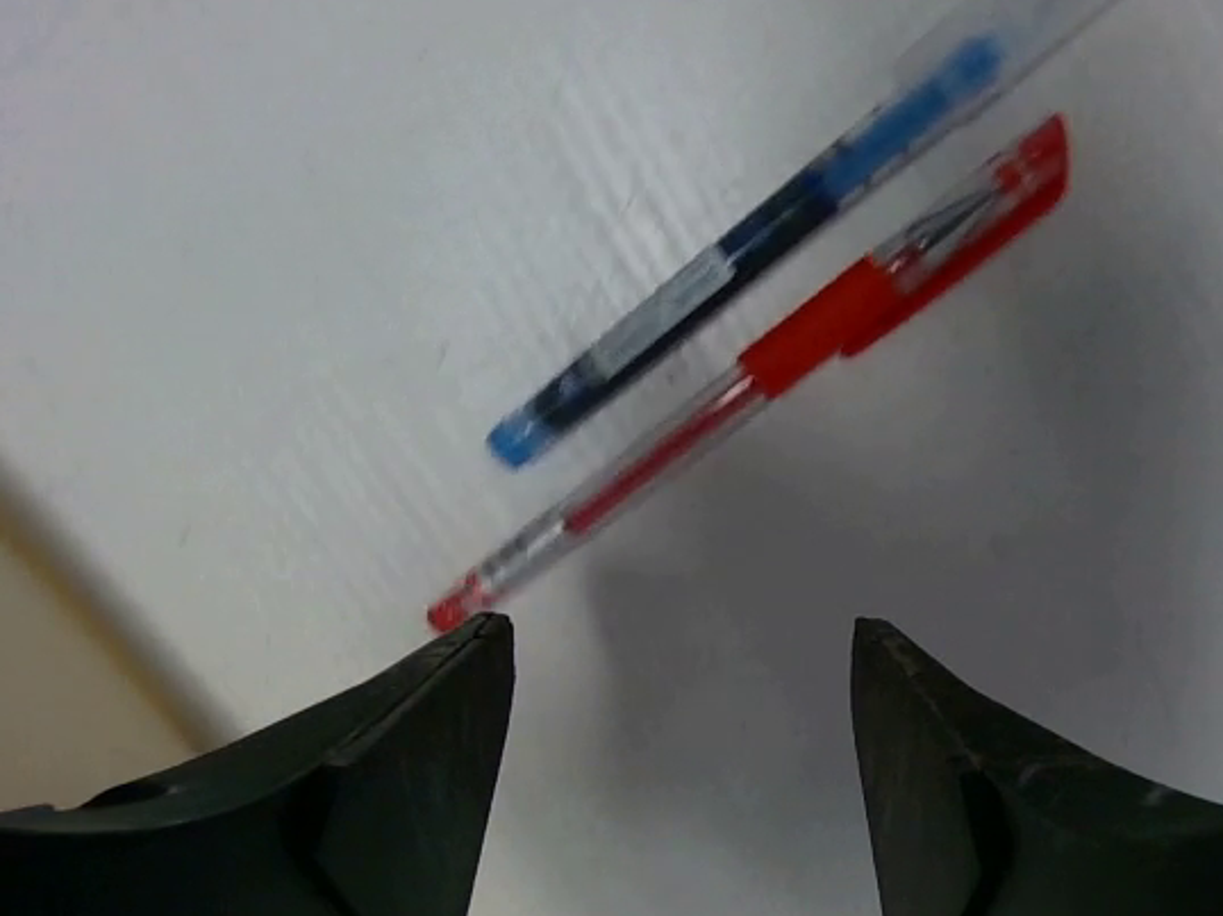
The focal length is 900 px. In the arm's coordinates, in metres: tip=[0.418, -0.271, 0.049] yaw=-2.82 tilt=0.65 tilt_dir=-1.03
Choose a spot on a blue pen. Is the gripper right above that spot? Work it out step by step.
Blue pen: pixel (978, 69)
Where the gripper would land: (711, 580)
Offset right in the picture ≈ 0.046 m
Offset up in the picture ≈ 0.092 m
Picture right, in the arm's axes = (cos(yaw), sin(yaw)) = (cos(-2.82), sin(-2.82)) = (-0.949, -0.316)
Picture up, in the arm's axes = (-sin(yaw), cos(yaw)) = (0.316, -0.949)
Move = offset right * picture right + offset up * picture up = 0.046 * (-0.949, -0.316) + 0.092 * (0.316, -0.949) = (-0.015, -0.102) m
Goal = tip + move = (0.418, -0.271) + (-0.015, -0.102) = (0.403, -0.373) m
Distance to move = sqrt((-0.015)^2 + (-0.102)^2) = 0.103 m
Lined up (within 0.02 m)? 0.103 >= 0.02, so no
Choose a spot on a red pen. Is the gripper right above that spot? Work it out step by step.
Red pen: pixel (1017, 187)
Where the gripper would land: (711, 580)
Offset right in the picture ≈ 0.053 m
Offset up in the picture ≈ 0.074 m
Picture right, in the arm's axes = (cos(yaw), sin(yaw)) = (cos(-2.82), sin(-2.82)) = (-0.949, -0.316)
Picture up, in the arm's axes = (-sin(yaw), cos(yaw)) = (0.316, -0.949)
Move = offset right * picture right + offset up * picture up = 0.053 * (-0.949, -0.316) + 0.074 * (0.316, -0.949) = (-0.027, -0.087) m
Goal = tip + move = (0.418, -0.271) + (-0.027, -0.087) = (0.391, -0.358) m
Distance to move = sqrt((-0.027)^2 + (-0.087)^2) = 0.091 m
Lined up (within 0.02 m)? 0.091 >= 0.02, so no
